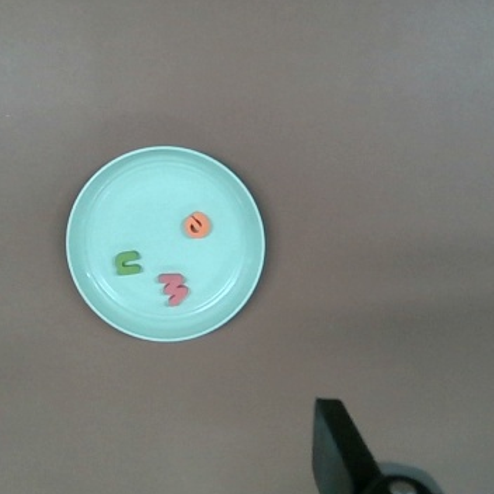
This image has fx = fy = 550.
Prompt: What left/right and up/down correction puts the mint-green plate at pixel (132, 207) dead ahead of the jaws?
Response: Left 4.9 cm; up 1.9 cm

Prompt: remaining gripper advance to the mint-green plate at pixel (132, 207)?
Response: Around 40.1 cm

